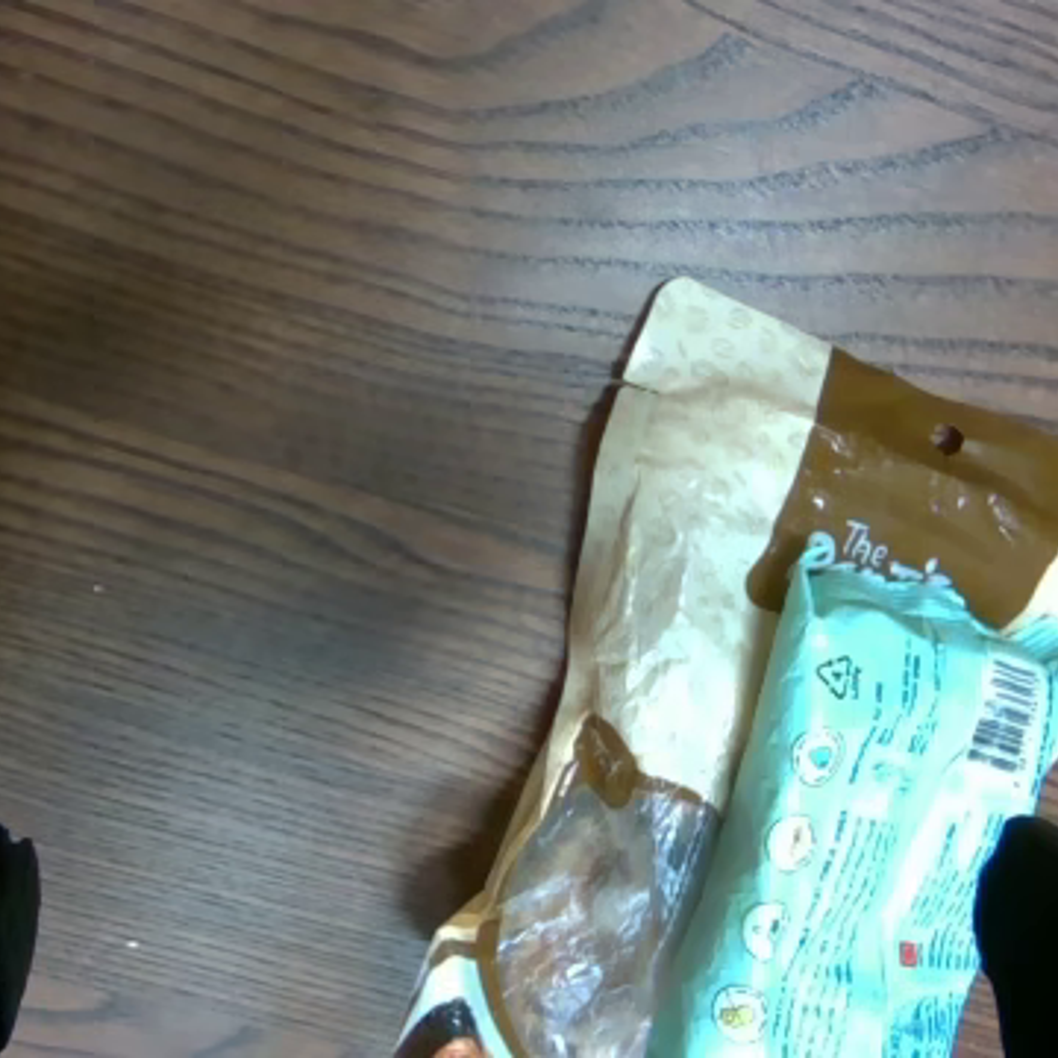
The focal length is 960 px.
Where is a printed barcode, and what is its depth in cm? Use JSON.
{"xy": [1009, 709], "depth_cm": 21.4}
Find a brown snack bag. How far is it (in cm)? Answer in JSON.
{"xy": [780, 451], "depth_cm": 21.5}
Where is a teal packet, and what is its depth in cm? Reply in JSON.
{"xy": [912, 703], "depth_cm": 20.6}
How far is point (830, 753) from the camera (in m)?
0.20
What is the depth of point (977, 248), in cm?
22.0
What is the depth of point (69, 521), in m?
0.23
